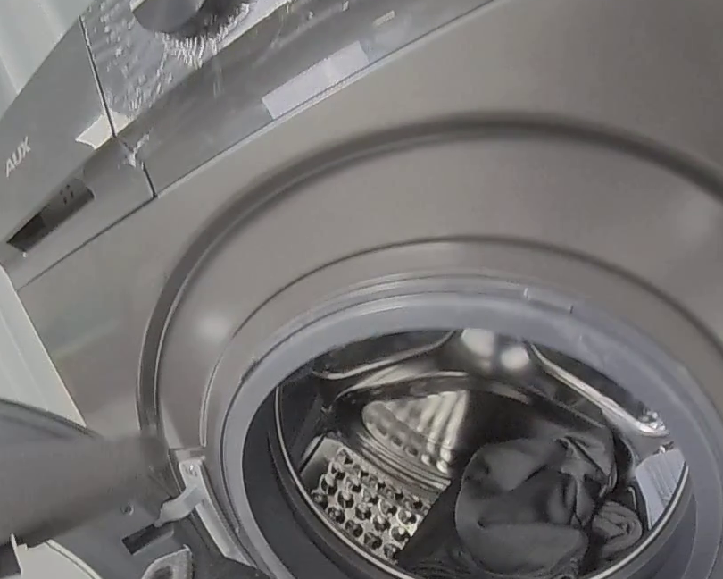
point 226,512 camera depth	0.335m
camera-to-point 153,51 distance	0.202m
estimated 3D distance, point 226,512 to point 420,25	0.345m
